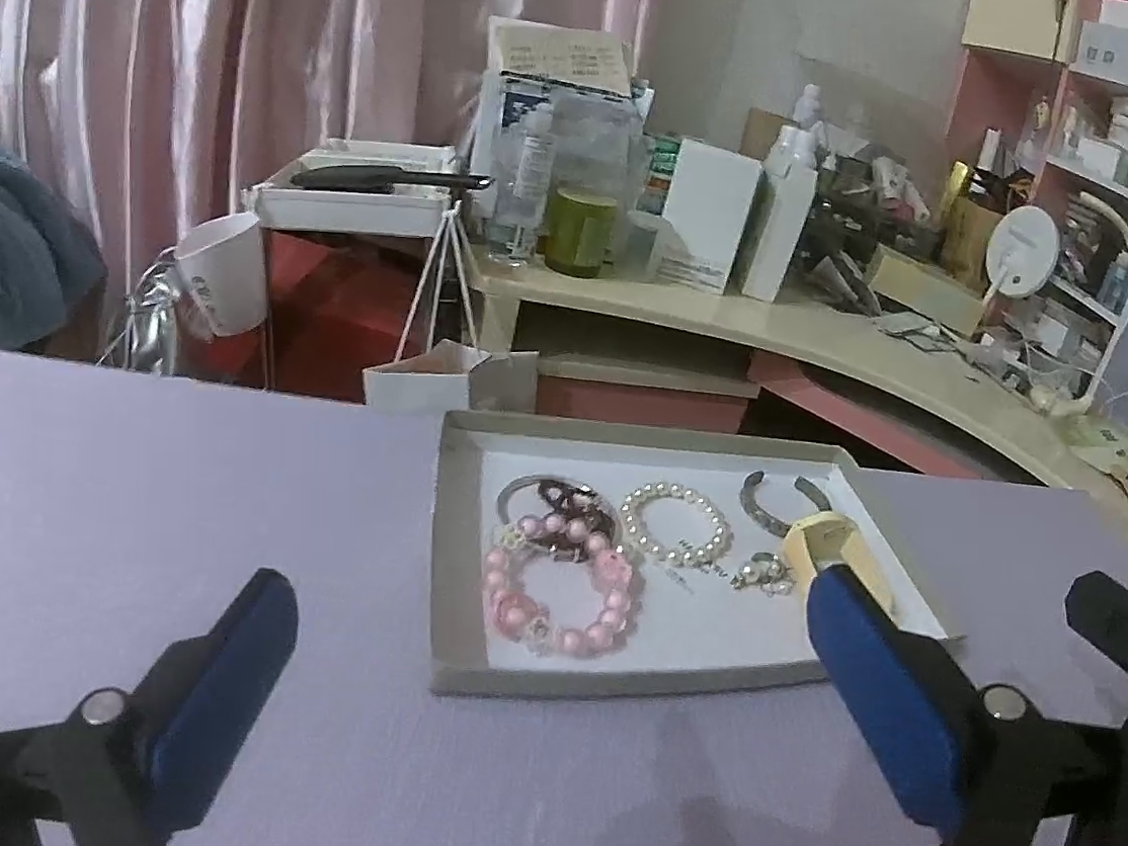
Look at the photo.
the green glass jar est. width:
3 inches
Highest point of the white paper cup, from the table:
2 inches
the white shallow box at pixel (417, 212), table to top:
4 inches
